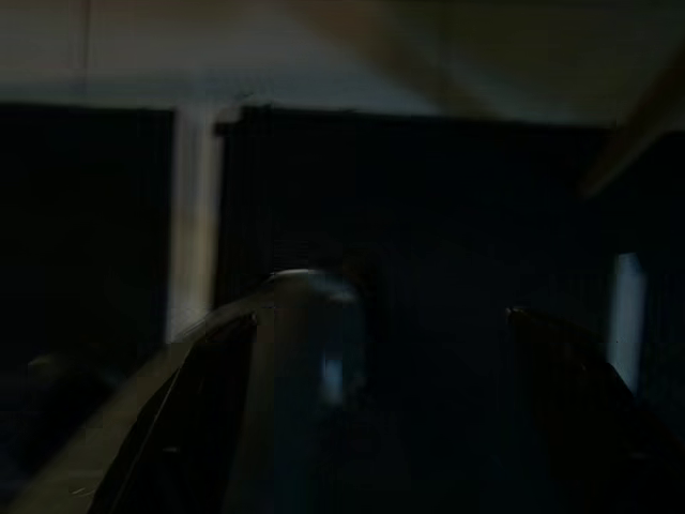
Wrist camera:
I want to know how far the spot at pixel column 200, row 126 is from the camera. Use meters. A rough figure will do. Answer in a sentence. The spot at pixel column 200, row 126 lies at roughly 0.67m from the camera.
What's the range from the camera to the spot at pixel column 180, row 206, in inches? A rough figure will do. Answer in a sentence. The z-distance from the camera to the spot at pixel column 180, row 206 is 27in.
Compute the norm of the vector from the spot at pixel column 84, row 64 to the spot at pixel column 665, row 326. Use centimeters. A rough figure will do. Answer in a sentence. The actual distance between the spot at pixel column 84, row 64 and the spot at pixel column 665, row 326 is close to 97cm.
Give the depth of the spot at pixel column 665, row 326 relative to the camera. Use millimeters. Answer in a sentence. The camera sees the spot at pixel column 665, row 326 at a depth of 602mm.
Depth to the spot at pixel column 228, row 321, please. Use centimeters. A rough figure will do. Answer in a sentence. Seen from the camera, the spot at pixel column 228, row 321 lies at a depth of 10cm.
